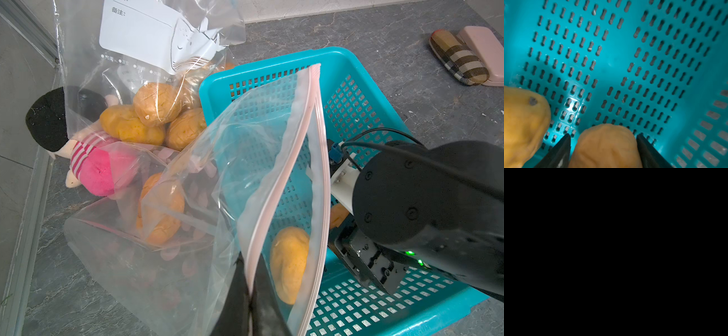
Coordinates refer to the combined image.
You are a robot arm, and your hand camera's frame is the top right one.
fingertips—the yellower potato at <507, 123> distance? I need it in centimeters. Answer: 7.7 centimeters
